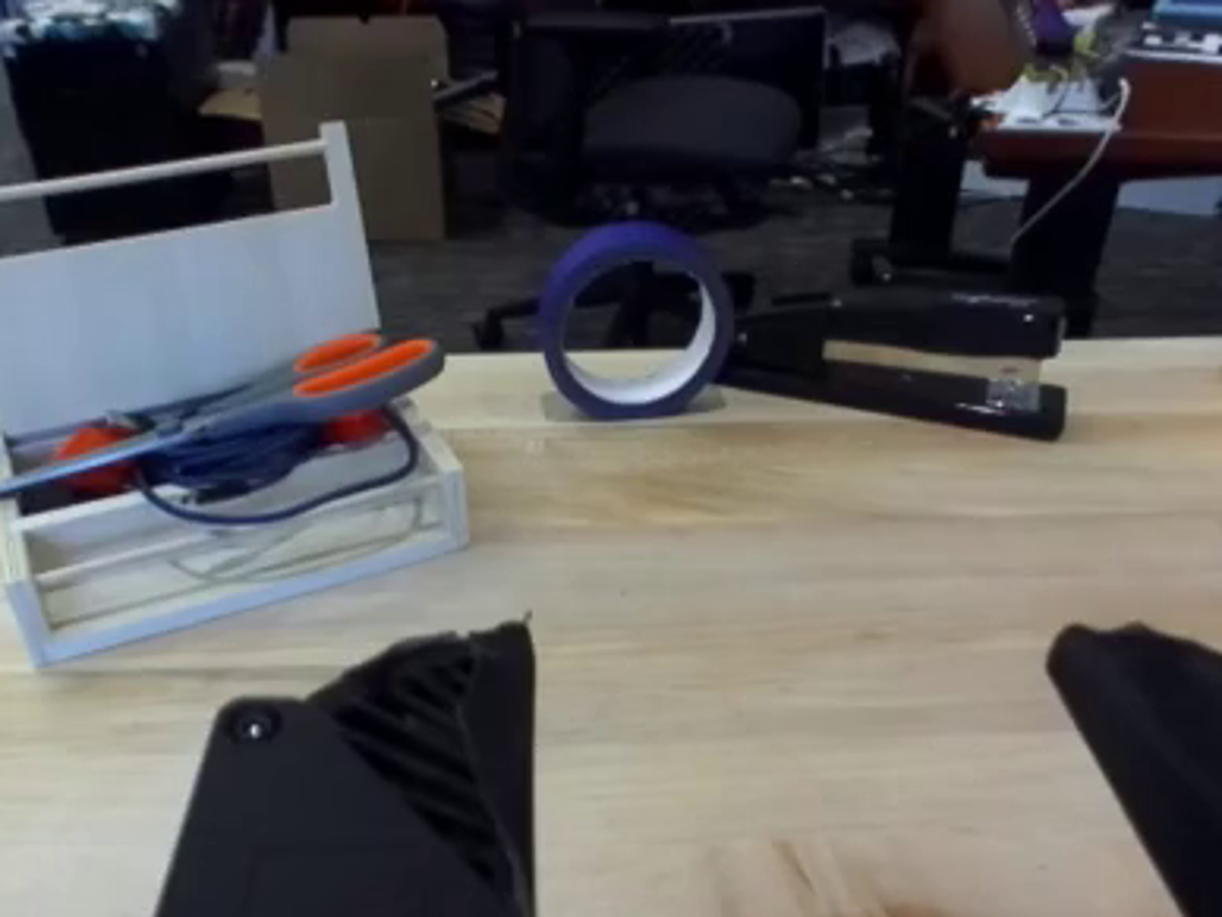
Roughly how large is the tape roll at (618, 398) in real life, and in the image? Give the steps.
Real size ≈ 9.7 cm
Edges: (636, 225), (636, 417)
Apparent size = 417 - 225 = 192 px
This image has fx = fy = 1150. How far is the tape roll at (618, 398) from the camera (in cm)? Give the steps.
Distance from the camera = focal length · real size / apparent size = 1150 · 9.7 / 192 = 58.1 cm
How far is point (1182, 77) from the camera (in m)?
1.535
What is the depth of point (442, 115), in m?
3.314
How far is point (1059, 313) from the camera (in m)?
0.549
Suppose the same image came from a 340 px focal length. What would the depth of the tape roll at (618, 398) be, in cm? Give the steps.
Distance from the camera = focal length · real size / apparent size = 340 · 9.7 / 192 = 17.2 cm
